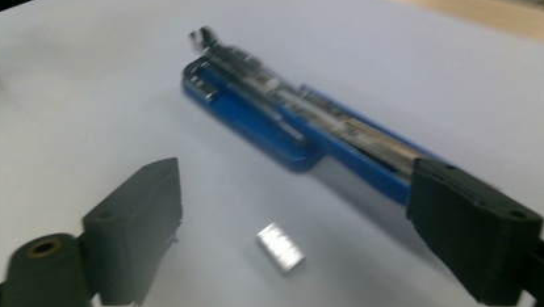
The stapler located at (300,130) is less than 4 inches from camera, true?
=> no
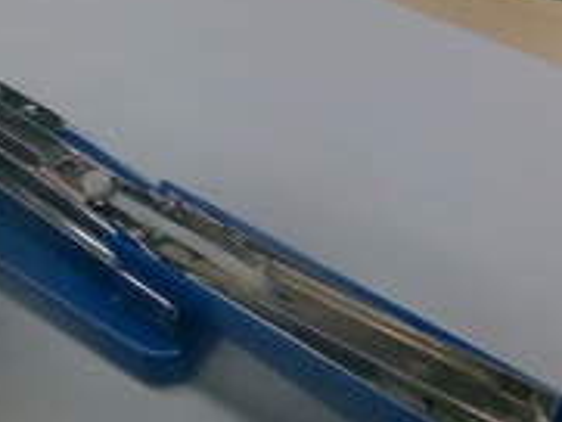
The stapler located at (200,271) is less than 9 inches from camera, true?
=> yes
